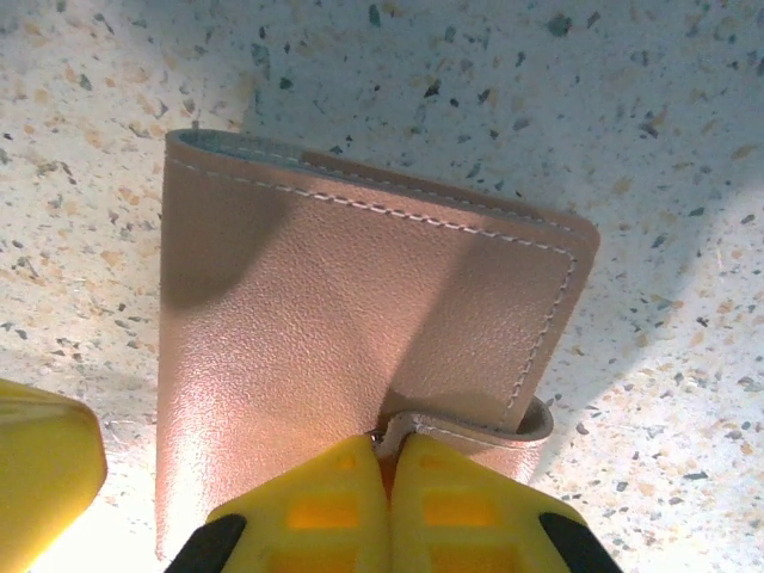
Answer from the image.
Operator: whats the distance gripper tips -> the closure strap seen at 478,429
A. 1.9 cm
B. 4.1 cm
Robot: A. 1.9 cm
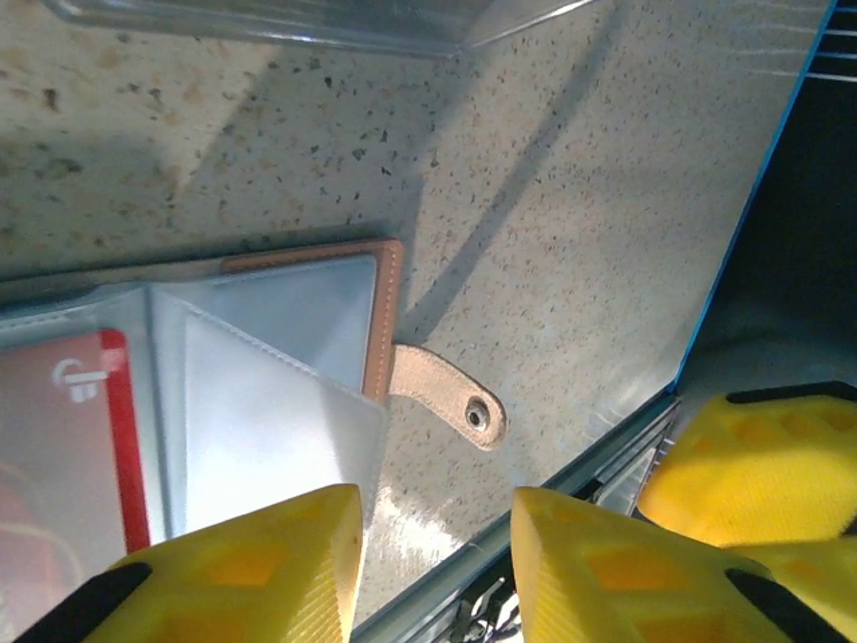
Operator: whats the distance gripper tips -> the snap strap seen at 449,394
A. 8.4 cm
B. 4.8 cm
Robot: A. 8.4 cm
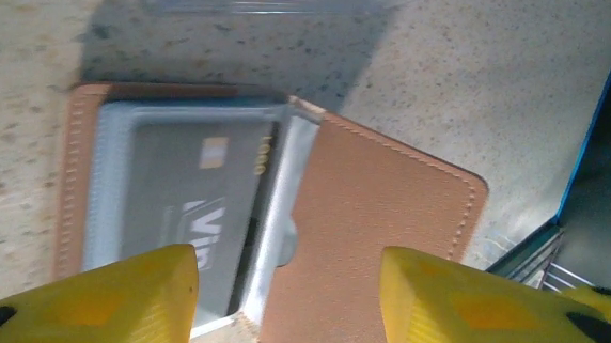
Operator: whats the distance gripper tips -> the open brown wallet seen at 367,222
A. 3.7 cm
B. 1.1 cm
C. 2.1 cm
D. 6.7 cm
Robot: D. 6.7 cm
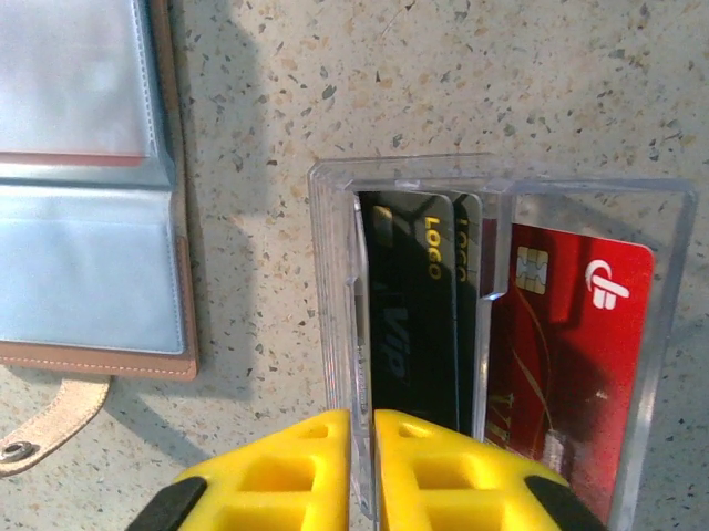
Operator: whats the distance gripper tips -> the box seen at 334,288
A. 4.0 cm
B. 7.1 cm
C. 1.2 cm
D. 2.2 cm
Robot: B. 7.1 cm
